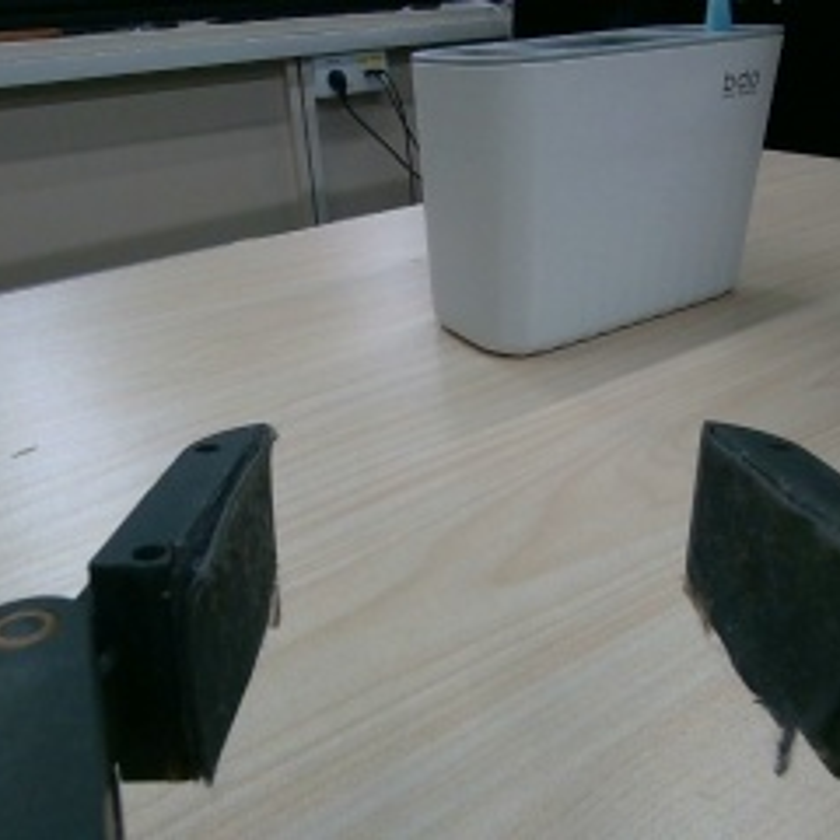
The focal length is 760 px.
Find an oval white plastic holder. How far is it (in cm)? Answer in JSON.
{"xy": [589, 131], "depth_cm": 26.8}
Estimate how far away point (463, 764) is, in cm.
14.8
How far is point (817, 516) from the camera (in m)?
0.077
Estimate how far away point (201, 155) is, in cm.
146.6
